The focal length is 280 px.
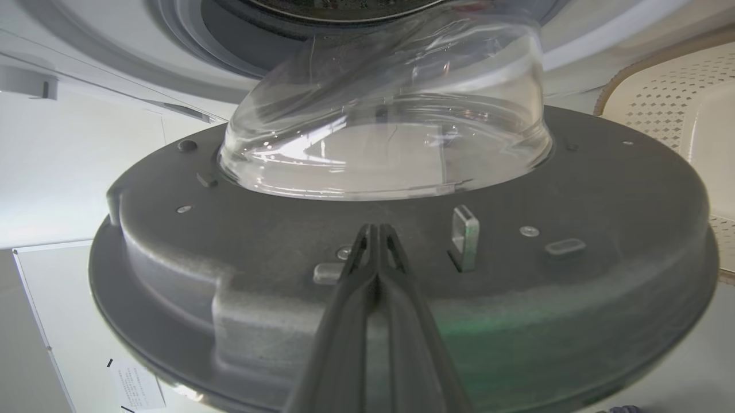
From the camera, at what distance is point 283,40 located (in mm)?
277

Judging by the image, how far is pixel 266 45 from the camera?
0.874 feet

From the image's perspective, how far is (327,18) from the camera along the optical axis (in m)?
0.29

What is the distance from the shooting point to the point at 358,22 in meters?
0.31
